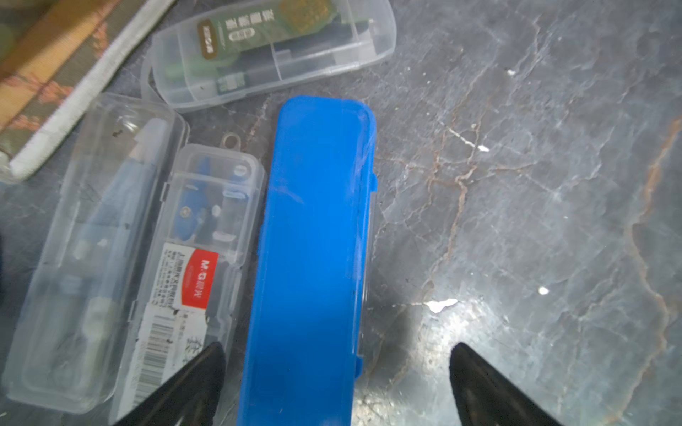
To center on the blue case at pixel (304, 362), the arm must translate left.
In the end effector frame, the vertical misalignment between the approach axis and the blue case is 0.014 metres down.
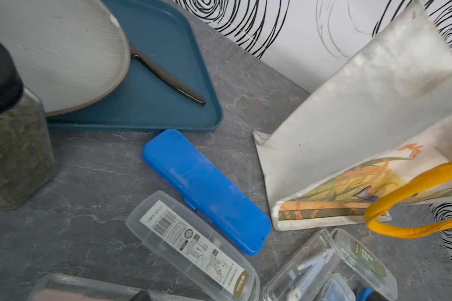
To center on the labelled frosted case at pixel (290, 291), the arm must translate right.
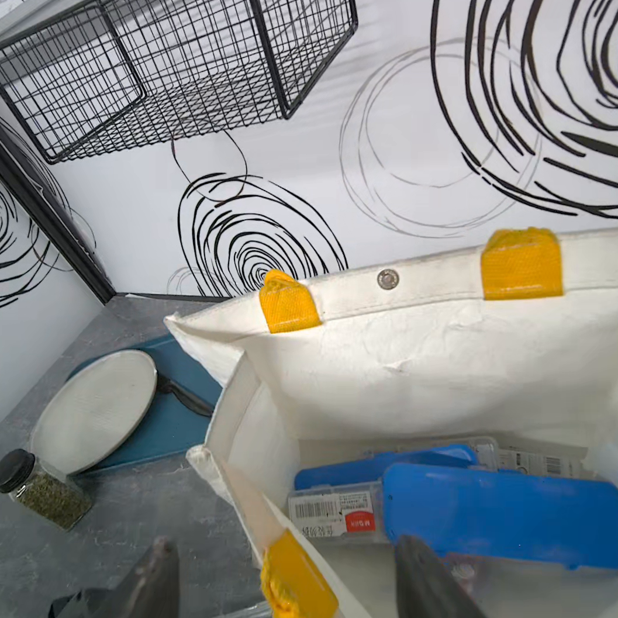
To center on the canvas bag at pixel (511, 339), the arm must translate right.
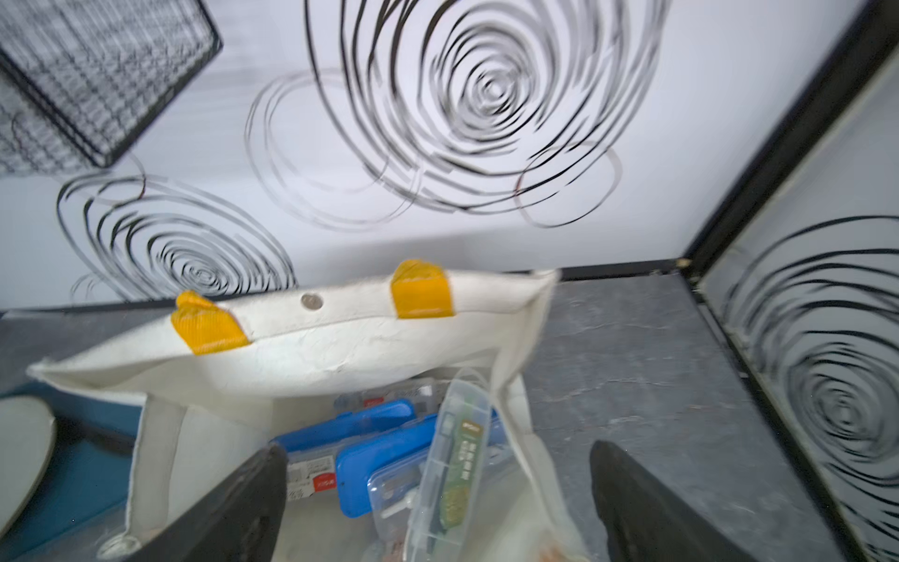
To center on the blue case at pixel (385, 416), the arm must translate left.
